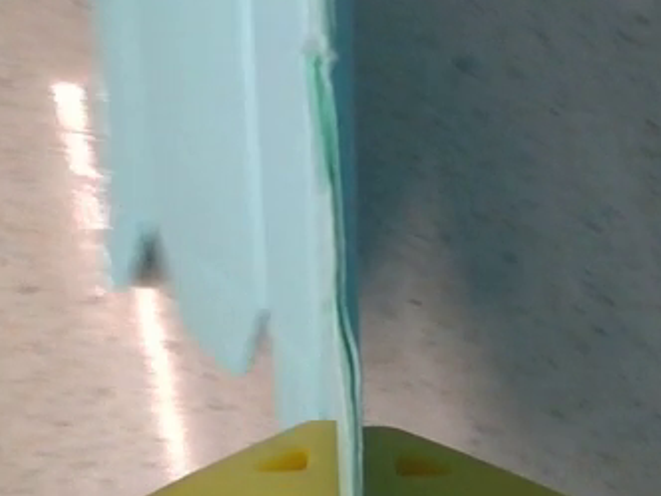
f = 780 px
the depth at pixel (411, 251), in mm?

324 mm

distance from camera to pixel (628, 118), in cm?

30.6 cm

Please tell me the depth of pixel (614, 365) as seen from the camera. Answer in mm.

307 mm

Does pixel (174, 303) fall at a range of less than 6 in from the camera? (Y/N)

N

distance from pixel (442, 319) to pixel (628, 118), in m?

0.110 m

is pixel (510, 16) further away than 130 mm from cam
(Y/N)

Y

